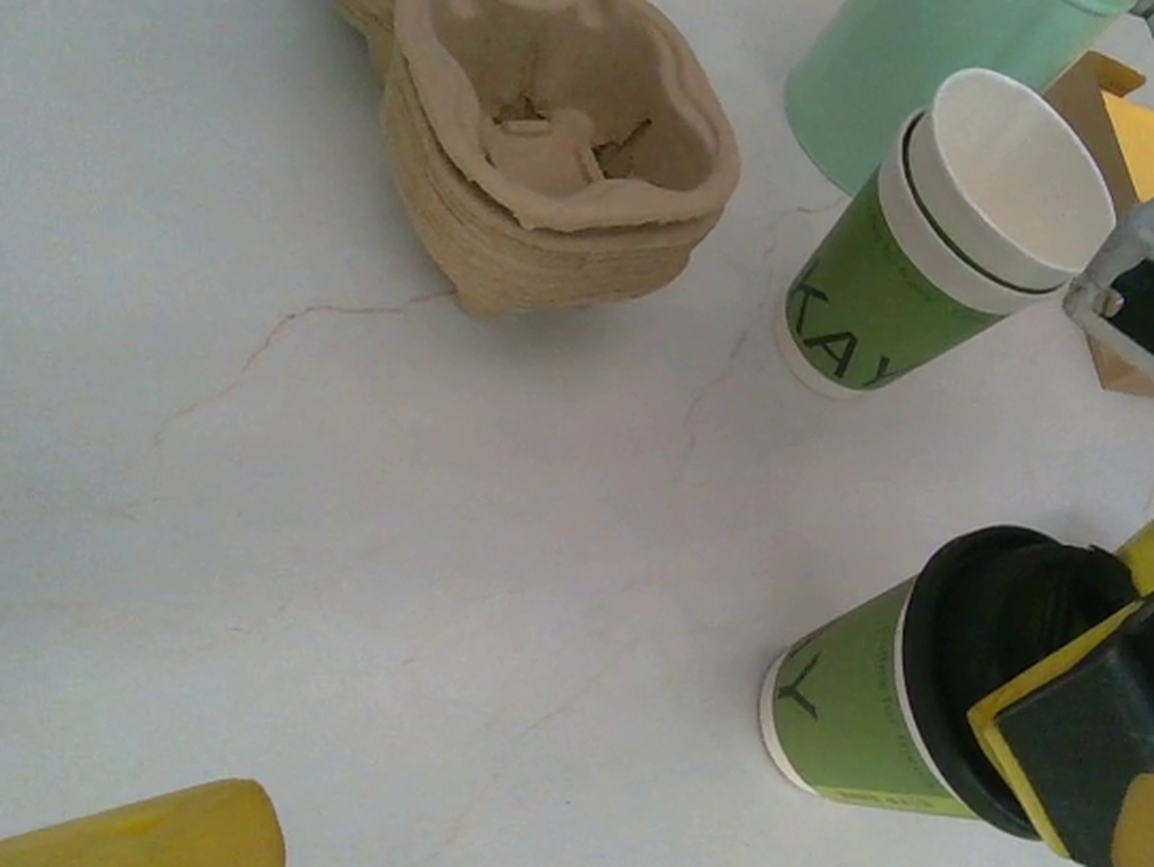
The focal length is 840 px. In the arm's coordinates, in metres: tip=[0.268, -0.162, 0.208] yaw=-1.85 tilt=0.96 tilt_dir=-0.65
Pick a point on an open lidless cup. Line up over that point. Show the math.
Open lidless cup: at (948, 237)
Going straight down, the gripper lands at: (407, 861)
Error right in the picture ≈ 0.141 m
Error up in the picture ≈ 0.198 m
Picture right, in the arm's axes = (cos(yaw), sin(yaw)) = (cos(-1.85), sin(-1.85)) = (-0.276, -0.961)
Picture up, in the arm's axes = (-sin(yaw), cos(yaw)) = (0.961, -0.276)
Move = error right × picture right + error up × picture up = 0.141 × (-0.276, -0.961) + 0.198 × (0.961, -0.276) = (0.151, -0.190) m
Goal = tip + move = (0.268, -0.162) + (0.151, -0.190) = (0.419, -0.352) m
Length of the move = √(0.151² + (-0.190)²) = 0.243 m
Lined up already (within 0.02 m)? 0.243 ≥ 0.02, so no
